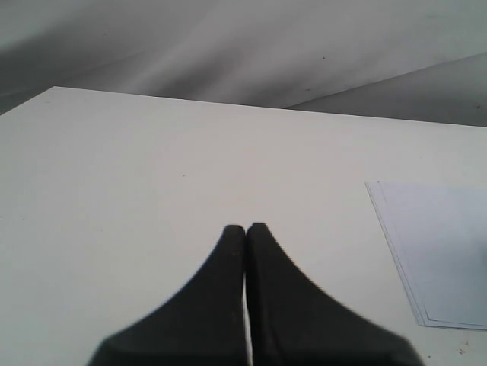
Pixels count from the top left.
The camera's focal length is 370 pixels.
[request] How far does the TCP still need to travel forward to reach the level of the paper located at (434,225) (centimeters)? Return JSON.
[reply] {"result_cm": 27.3}
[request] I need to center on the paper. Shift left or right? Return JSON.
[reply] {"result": "right"}
